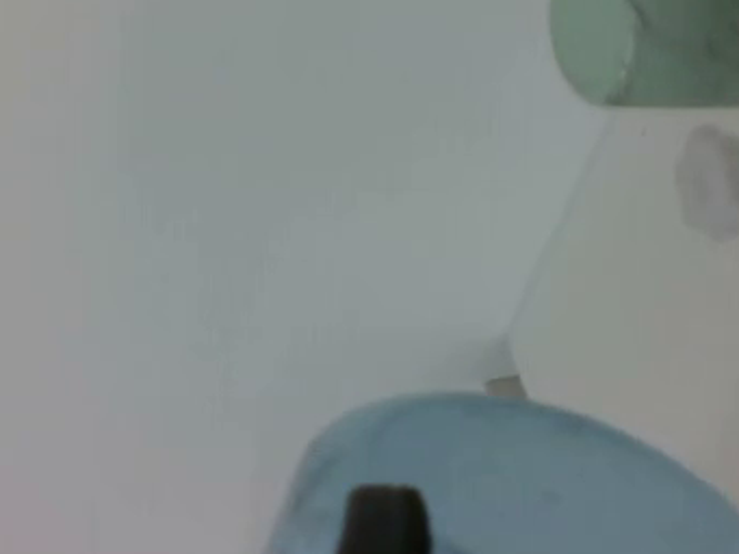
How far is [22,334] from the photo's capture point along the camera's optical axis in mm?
618

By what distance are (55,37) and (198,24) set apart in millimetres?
59

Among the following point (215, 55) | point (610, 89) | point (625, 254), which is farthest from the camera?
point (625, 254)

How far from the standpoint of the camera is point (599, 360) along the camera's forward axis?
778 mm

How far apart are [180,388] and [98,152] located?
0.585ft

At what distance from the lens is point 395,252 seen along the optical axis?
27.59 inches

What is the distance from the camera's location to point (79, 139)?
550 millimetres

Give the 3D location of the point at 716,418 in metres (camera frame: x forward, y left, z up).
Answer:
(0.668, -0.171, -0.070)

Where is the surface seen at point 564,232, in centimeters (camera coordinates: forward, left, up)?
(78.2, -11.5, 2.7)

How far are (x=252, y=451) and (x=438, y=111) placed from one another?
0.803 feet

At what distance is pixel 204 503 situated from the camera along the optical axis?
2.525 ft

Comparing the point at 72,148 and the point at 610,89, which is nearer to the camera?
the point at 610,89

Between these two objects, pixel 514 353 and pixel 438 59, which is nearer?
pixel 438 59

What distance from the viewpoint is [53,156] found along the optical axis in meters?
0.55

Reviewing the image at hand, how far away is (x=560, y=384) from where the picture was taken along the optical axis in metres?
0.83

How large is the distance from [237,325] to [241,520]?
168 millimetres

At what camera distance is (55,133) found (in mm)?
542

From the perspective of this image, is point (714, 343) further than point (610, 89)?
Yes

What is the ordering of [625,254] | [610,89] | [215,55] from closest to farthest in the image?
1. [610,89]
2. [215,55]
3. [625,254]

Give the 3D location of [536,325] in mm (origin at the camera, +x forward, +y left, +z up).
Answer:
(854, -107, -31)

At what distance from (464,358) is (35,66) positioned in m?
0.37

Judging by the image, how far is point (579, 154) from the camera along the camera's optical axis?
70.2cm

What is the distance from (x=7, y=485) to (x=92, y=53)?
27.4cm
